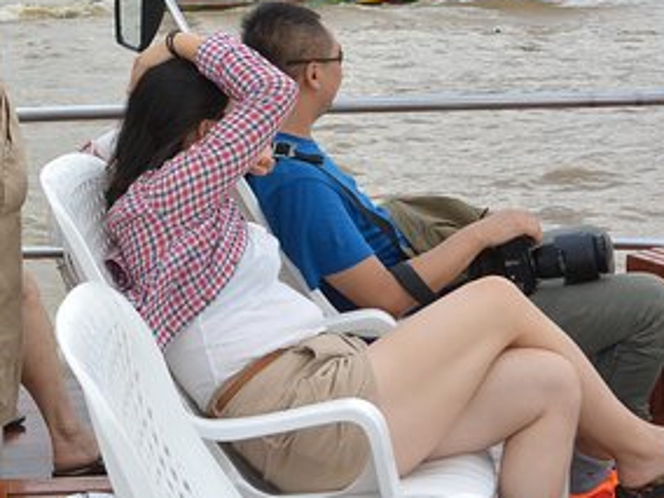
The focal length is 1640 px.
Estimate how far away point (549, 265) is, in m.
2.957
